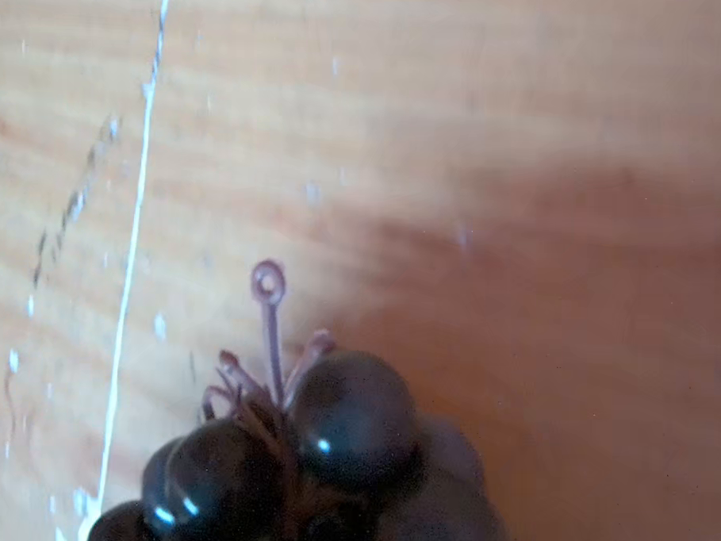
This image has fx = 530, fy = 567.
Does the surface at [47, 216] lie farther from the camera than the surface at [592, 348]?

Yes.

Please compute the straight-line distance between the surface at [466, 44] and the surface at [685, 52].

3.9 cm.

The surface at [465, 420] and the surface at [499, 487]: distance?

1.3 cm.

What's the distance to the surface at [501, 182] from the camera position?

11.4 cm.

